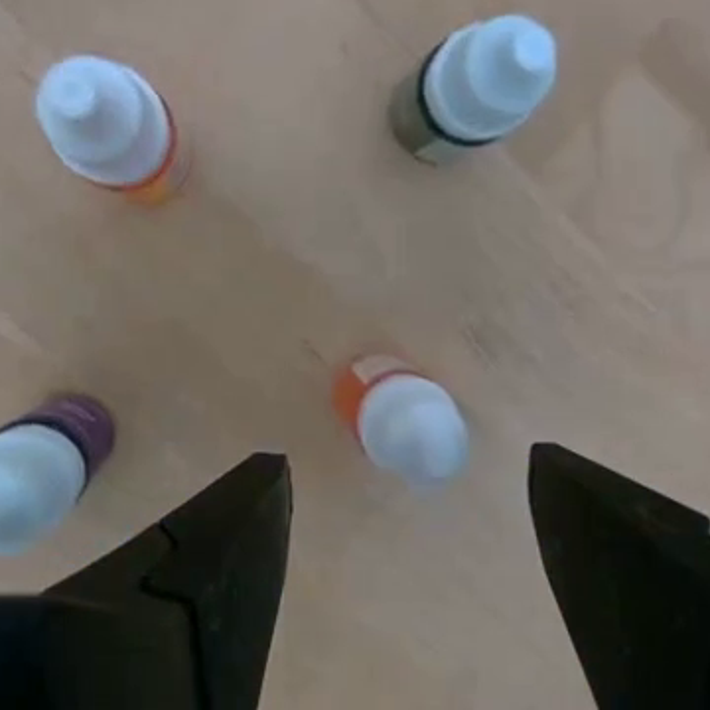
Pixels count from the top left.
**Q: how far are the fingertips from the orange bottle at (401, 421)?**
0.013 m

